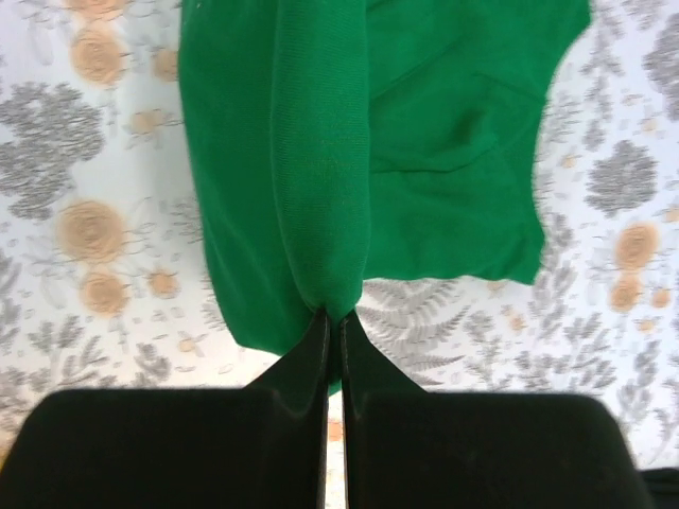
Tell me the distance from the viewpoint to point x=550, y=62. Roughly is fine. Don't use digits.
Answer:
Twenty-nine centimetres
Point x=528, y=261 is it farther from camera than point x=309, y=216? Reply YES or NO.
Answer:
YES
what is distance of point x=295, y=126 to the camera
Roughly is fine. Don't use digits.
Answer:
Thirteen centimetres
